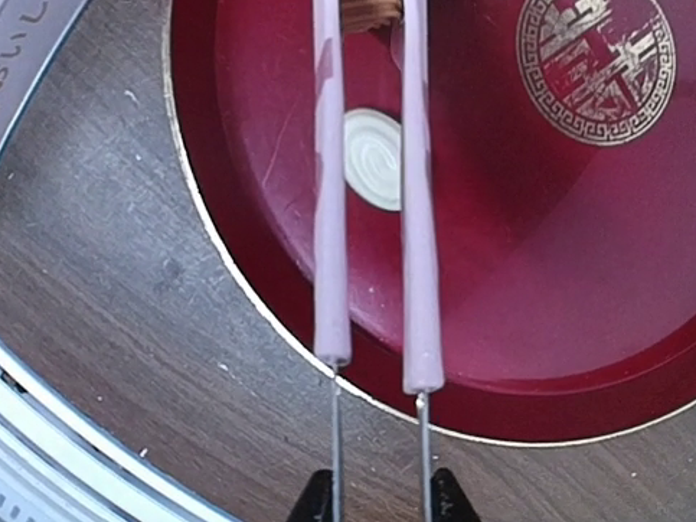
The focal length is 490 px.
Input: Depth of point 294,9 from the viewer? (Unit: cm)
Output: About 15.1 centimetres.
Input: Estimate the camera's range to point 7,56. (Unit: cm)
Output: About 13.2 centimetres.
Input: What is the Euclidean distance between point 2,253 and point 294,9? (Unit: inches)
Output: About 6.4 inches.
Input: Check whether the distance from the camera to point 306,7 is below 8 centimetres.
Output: No.
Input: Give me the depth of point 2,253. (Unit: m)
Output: About 0.180 metres.
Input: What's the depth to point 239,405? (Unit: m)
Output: About 0.198 metres.
